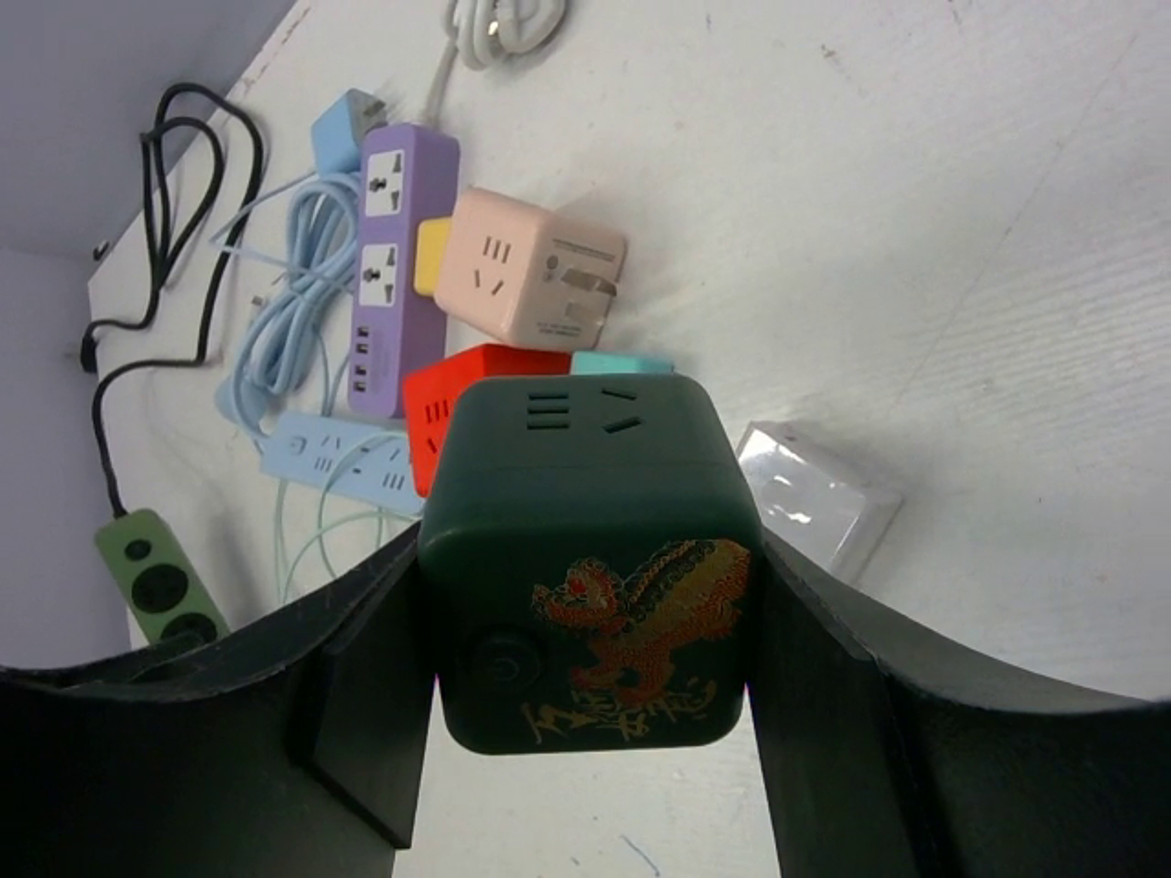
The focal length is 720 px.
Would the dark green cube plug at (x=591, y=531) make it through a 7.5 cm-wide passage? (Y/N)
Y

